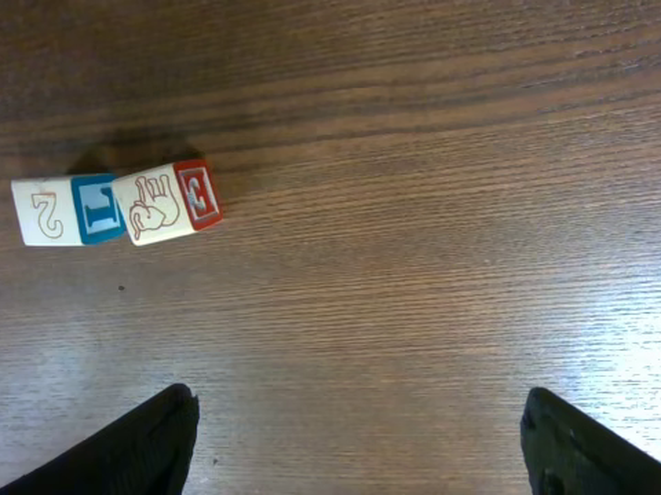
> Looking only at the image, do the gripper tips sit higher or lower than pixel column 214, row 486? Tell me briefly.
The gripper tips are higher in the image.
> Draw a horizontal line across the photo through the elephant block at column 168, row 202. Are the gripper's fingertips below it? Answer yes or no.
Yes.
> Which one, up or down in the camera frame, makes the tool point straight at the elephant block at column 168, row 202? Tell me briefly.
Should be up.
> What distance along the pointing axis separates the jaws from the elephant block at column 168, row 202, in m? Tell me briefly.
Roughly 0.104 m ahead of the tips.
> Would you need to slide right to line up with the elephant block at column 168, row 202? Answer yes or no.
no
